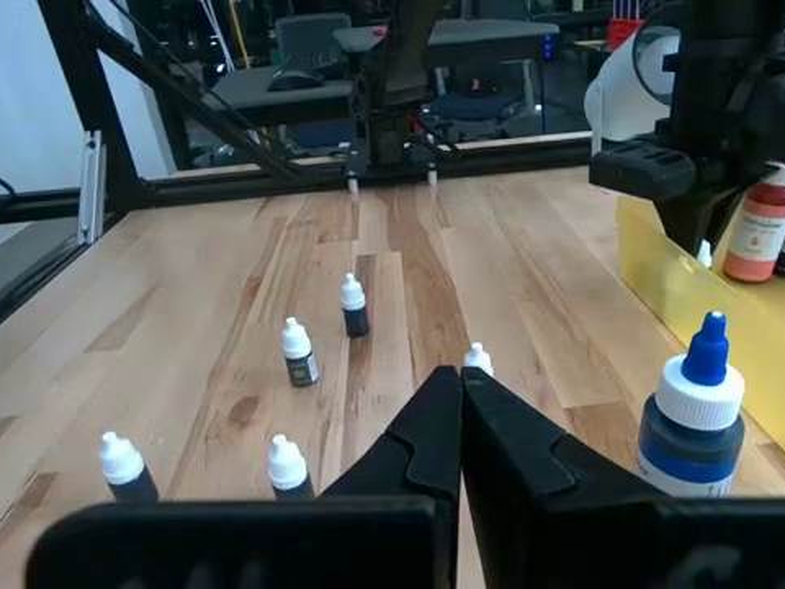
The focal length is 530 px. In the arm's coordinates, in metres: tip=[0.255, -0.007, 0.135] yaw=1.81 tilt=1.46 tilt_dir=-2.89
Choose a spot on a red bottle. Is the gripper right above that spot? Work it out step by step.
Red bottle: at (772, 197)
Where the gripper would land: below the picture
Error right in the picture ≈ 0.246 m
Error up in the picture ≈ 0.284 m
Picture right, in the arm's axes = (cos(yaw), sin(yaw)) = (cos(1.81), sin(1.81)) = (-0.237, 0.972)
Picture up, in the arm's axes = (-sin(yaw), cos(yaw)) = (-0.972, -0.237)
Move = error right · picture right + error up · picture up = 0.246 · (-0.237, 0.972) + 0.284 · (-0.972, -0.237) = (-0.334, 0.172) m
New position = tip + move = (0.255, -0.007) + (-0.334, 0.172) = (-0.079, 0.165) m
Distance to move = √((-0.334)² + 0.172²) = 0.376 m
Lined up (within 0.02 m)? 0.376 ≥ 0.02, so no
